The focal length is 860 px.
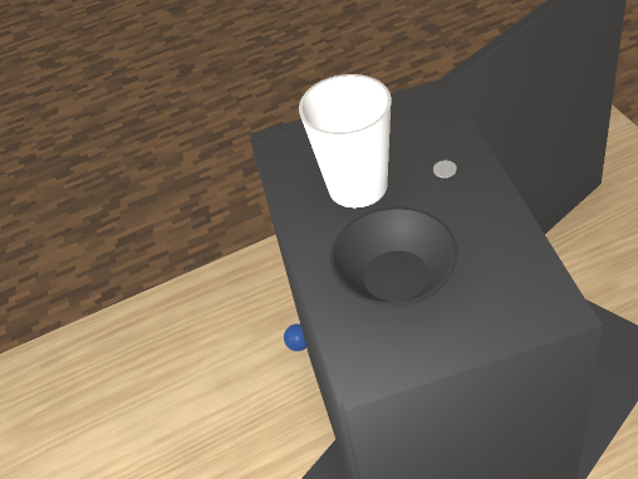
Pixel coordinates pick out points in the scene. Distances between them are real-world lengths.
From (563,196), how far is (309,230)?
0.610m

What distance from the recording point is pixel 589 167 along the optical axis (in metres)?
1.307

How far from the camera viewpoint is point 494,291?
0.741 metres

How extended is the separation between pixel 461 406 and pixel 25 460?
71.3 cm

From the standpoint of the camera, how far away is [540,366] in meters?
0.720

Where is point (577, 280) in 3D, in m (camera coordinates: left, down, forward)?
(-0.381, 0.061, 1.256)

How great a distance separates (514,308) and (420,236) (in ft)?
0.355

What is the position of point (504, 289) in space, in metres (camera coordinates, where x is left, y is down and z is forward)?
(-0.160, 0.044, 0.740)

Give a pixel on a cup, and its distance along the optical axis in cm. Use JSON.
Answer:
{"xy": [352, 151], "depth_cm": 76.4}

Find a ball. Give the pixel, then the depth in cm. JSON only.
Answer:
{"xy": [294, 338], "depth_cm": 121.9}

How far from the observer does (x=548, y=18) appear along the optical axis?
1.008 meters

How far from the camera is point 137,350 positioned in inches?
50.85

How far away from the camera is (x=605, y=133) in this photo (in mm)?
1285

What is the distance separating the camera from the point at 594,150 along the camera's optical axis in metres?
1.287

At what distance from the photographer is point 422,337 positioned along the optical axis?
0.720m
